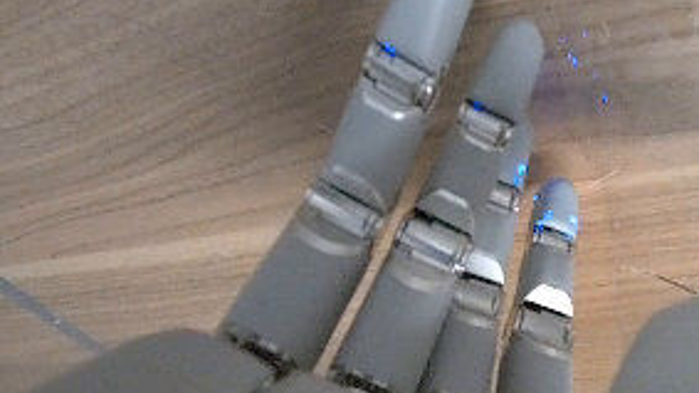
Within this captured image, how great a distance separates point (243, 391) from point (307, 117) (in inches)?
5.73

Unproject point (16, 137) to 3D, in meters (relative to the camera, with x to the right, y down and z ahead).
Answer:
(-0.131, -0.019, 0.272)

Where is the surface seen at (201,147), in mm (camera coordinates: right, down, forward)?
(-54, -16, 239)

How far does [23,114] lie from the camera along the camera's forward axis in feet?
0.852

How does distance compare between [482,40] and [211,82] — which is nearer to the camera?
[482,40]

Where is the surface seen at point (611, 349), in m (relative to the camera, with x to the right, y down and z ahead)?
(0.130, 0.070, 0.247)

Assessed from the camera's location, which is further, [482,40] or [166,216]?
[166,216]

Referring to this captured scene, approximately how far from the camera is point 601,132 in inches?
6.66

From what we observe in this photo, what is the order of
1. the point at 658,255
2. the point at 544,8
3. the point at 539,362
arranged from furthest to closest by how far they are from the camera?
1. the point at 658,255
2. the point at 544,8
3. the point at 539,362

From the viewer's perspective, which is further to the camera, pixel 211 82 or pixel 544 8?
pixel 211 82

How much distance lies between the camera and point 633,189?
7.06 inches

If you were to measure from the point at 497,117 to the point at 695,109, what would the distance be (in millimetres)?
79

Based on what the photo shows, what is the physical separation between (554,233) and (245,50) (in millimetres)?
115

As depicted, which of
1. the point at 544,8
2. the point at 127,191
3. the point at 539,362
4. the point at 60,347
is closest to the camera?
the point at 539,362

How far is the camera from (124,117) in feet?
0.791

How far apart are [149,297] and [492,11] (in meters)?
0.262

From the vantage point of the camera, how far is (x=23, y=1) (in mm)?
217

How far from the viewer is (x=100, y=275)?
1.124 feet

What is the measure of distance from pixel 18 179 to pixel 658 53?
27.5 centimetres

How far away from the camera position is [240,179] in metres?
0.244

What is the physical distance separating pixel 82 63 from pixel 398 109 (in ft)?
0.521

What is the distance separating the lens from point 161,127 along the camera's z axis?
0.238 meters

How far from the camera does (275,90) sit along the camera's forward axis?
0.205 m
